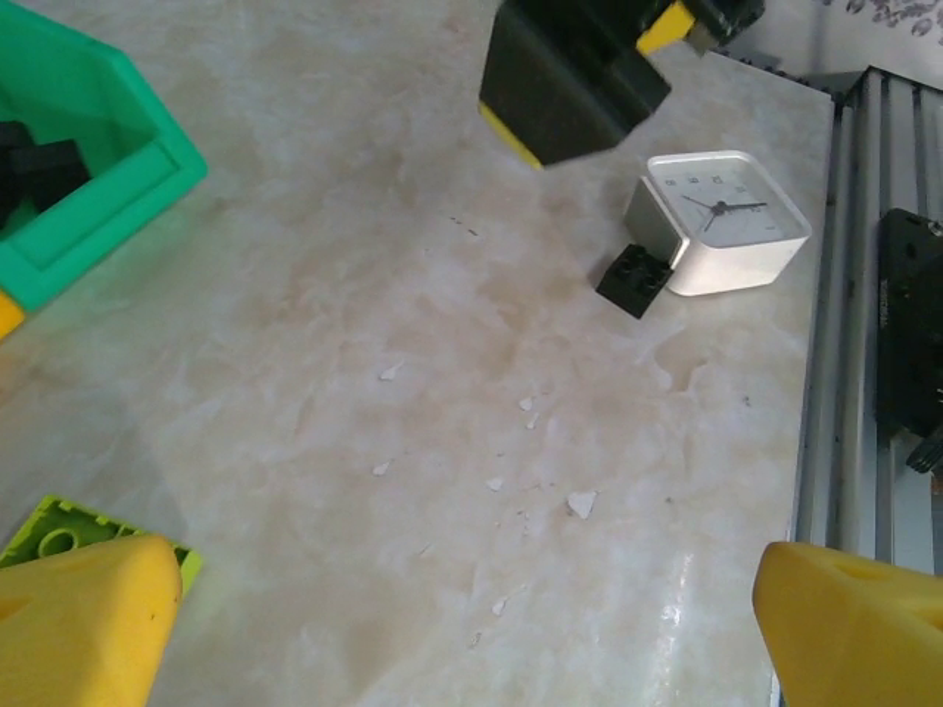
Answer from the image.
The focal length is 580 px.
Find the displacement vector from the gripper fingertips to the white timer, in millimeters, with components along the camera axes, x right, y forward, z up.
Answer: (157, 257, 118)
